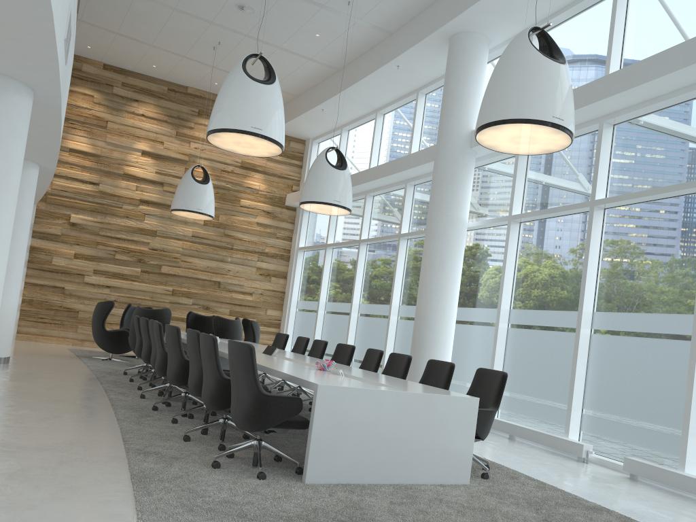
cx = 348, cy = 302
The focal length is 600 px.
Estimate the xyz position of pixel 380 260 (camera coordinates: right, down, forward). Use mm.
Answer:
(683, -891, 12756)

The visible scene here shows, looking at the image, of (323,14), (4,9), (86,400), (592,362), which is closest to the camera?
(4,9)

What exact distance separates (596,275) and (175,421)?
210 inches

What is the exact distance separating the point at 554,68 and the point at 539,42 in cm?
62

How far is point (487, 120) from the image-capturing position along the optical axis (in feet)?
17.3

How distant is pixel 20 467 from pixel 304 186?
6711 mm

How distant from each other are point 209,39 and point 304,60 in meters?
1.96

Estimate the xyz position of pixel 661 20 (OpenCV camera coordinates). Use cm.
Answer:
(377, -339, 725)

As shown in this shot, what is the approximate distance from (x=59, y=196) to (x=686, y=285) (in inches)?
507

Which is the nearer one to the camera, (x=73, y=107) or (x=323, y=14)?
(x=323, y=14)

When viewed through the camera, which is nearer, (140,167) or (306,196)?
(306,196)

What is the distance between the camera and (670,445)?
6365mm

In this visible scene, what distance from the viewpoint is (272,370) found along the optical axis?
5.32m

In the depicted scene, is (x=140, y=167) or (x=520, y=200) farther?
(x=140, y=167)

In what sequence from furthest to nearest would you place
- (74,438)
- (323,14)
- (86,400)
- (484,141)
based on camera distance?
(323,14), (86,400), (484,141), (74,438)

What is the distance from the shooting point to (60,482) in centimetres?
371

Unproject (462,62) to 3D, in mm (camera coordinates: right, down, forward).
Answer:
(1827, -3826, 9615)

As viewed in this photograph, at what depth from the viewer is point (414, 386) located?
544 centimetres

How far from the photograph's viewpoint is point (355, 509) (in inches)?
154

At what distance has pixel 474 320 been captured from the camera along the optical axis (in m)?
9.75

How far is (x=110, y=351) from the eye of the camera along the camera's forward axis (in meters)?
11.5

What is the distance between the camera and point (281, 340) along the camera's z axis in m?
10.8

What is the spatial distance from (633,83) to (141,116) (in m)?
11.5
